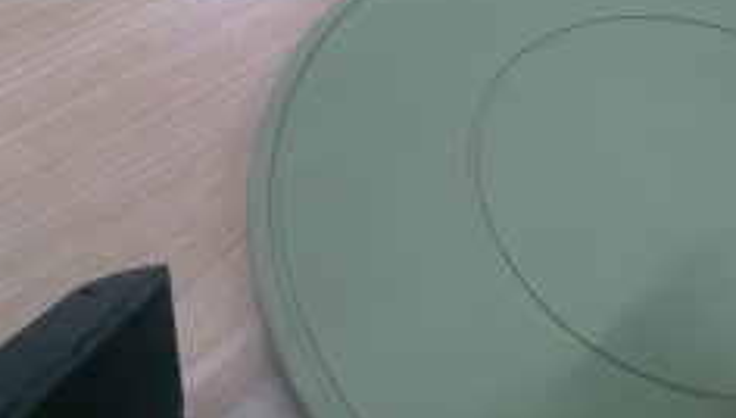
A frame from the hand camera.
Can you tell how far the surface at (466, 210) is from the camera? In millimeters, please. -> About 102 mm from the camera.
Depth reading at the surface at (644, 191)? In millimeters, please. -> I'd say 105 mm.
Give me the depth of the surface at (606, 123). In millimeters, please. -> Estimated at 115 mm.
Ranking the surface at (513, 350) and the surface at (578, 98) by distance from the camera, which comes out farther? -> It's the surface at (578, 98).
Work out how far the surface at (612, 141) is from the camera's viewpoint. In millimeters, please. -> Around 112 mm.
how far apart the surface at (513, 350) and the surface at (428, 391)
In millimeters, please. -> Roughly 14 mm in a straight line.
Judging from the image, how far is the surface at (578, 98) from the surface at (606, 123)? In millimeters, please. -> Just about 7 mm.
